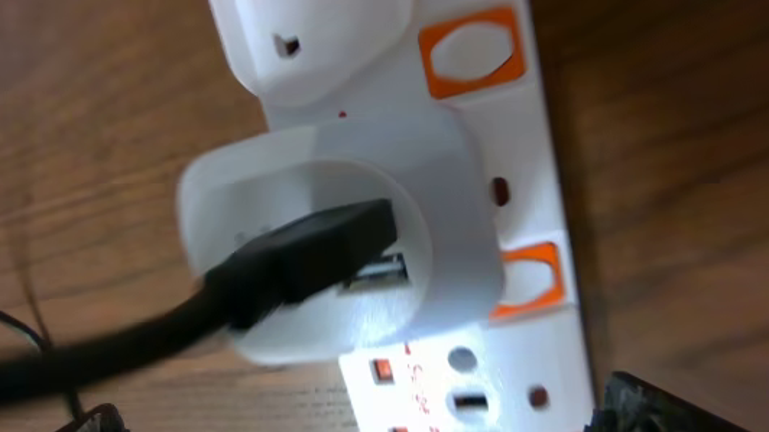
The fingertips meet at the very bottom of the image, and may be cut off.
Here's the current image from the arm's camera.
Alignment to the charger at x=399, y=158, two components please: lateral and vertical. Answer: 1.0 cm to the right, 5.3 cm up
How far forward must the end effector still travel before its fingertips come level with the charger at x=399, y=158? Answer: about 1.0 cm
